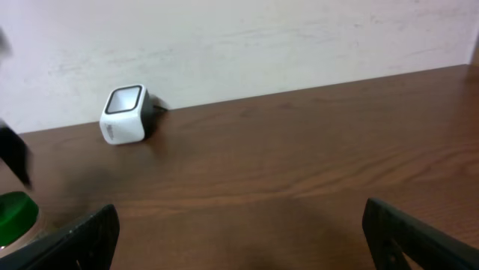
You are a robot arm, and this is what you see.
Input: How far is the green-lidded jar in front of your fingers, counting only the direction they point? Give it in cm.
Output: 10.9 cm.
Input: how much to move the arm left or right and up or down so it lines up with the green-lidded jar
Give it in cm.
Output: Left: 21.5 cm / down: 11.7 cm.
